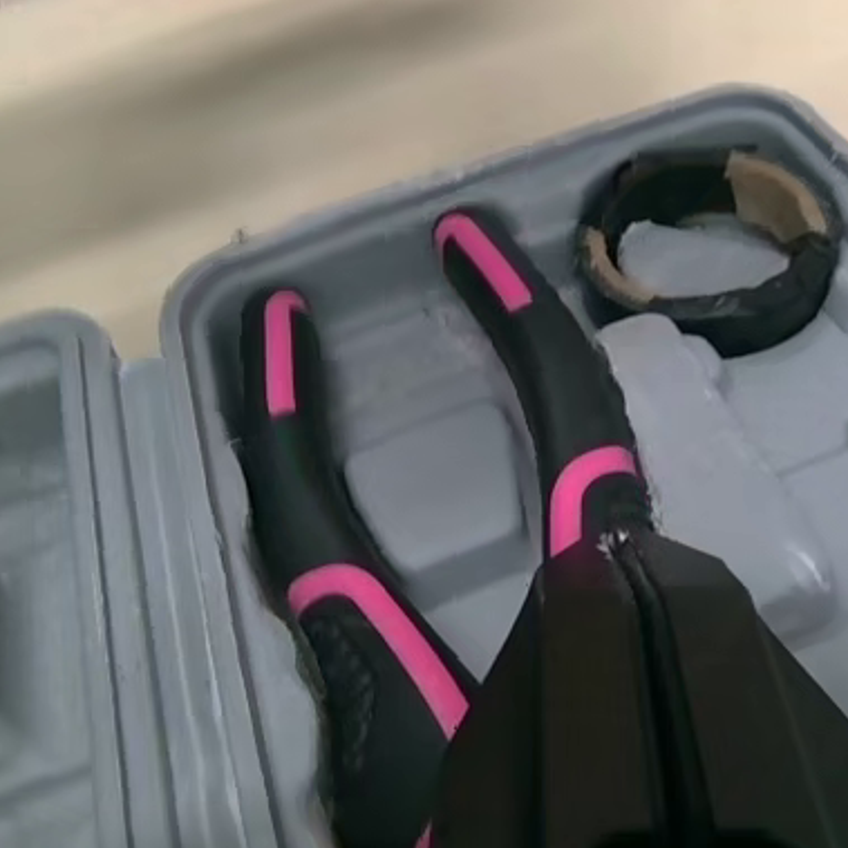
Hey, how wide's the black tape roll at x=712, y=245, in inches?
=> Just about 1.7 inches.
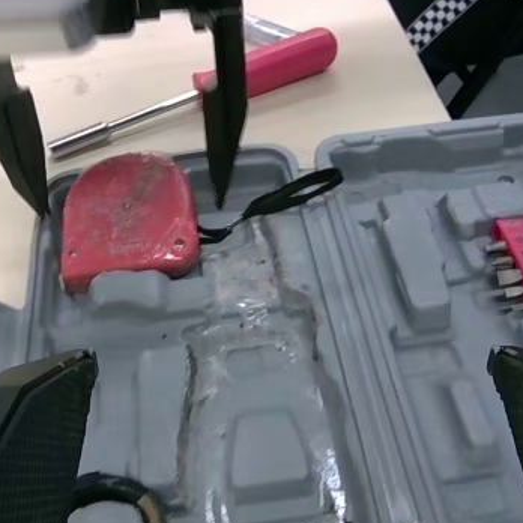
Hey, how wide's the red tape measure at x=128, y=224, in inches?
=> Just about 2.3 inches.
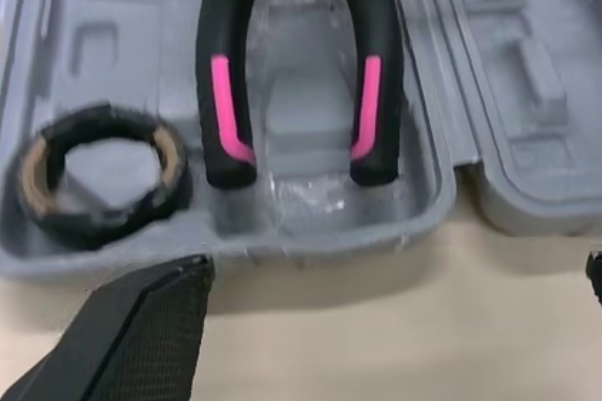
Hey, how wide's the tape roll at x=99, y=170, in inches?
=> Just about 1.7 inches.
